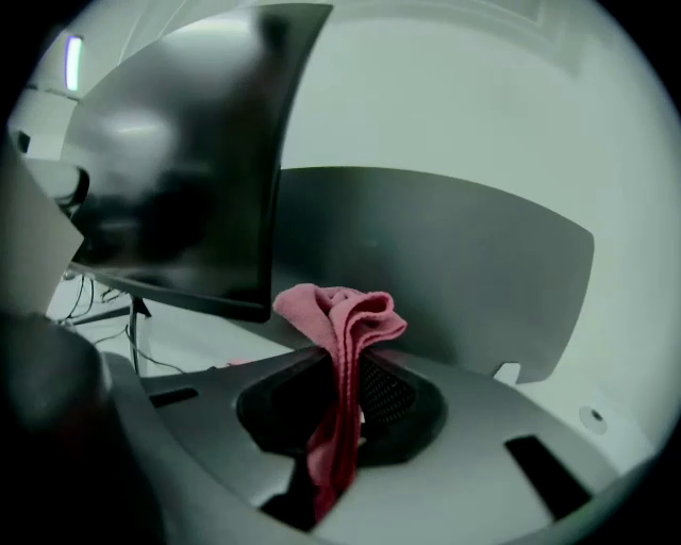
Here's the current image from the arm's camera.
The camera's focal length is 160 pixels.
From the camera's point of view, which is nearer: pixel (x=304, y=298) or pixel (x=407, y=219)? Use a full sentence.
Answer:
Of pixel (x=407, y=219) and pixel (x=304, y=298), the one nearer the lens is pixel (x=304, y=298).
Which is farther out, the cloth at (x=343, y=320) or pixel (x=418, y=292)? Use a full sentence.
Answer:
Between the cloth at (x=343, y=320) and pixel (x=418, y=292), the one lying at greater depth is pixel (x=418, y=292).
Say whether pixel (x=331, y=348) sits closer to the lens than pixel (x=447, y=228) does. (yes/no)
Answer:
yes
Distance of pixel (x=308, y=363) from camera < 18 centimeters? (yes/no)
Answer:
yes
